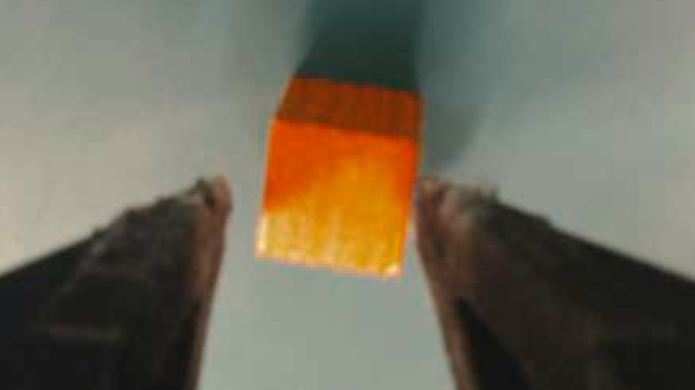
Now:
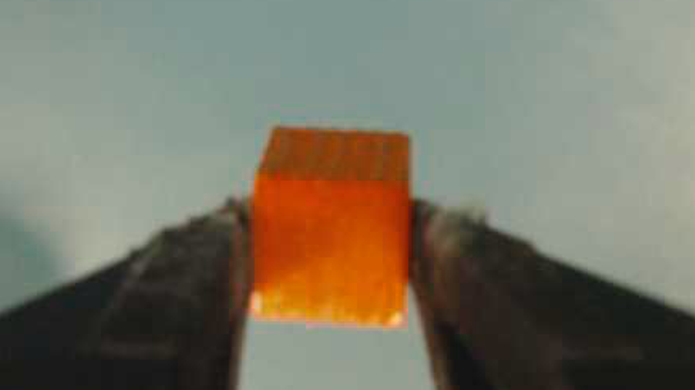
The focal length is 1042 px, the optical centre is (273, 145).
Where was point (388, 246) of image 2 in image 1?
moved
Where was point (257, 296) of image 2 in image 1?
moved
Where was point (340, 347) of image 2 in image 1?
out of view
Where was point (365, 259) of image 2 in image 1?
moved
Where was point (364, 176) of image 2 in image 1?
moved
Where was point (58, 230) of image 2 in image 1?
out of view
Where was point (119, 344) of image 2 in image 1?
on the gripper
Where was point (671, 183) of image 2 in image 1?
out of view
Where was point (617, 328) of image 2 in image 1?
on the gripper
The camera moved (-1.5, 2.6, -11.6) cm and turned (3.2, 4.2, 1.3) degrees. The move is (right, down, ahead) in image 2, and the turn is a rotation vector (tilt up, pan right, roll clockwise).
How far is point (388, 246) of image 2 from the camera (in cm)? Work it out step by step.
Same point in image 1: it moved, so can't triangulate
Estimated depth ≈ 13.6 cm
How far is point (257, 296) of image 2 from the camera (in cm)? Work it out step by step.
Same point in image 1: it moved, so can't triangulate
Estimated depth ≈ 13.9 cm
